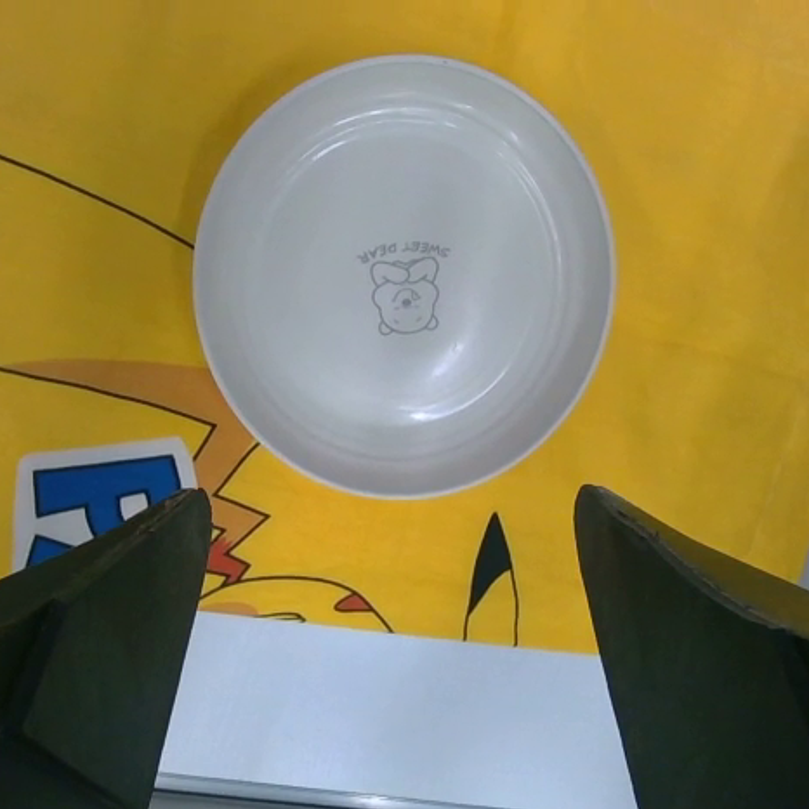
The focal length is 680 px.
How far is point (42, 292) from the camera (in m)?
0.29
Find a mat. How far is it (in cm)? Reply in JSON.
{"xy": [32, 105], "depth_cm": 27.7}
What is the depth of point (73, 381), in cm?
30.7
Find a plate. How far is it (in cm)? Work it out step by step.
Position in the image: (403, 268)
Edges: (403, 56), (403, 497)
Size in pixels = 497 − 56 = 441 px
True size ≈ 19.8 cm
Depth = focal length × true size ÷ size in pixels = 680 × 19.8 ÷ 441 = 30.5 cm
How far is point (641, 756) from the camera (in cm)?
11.1
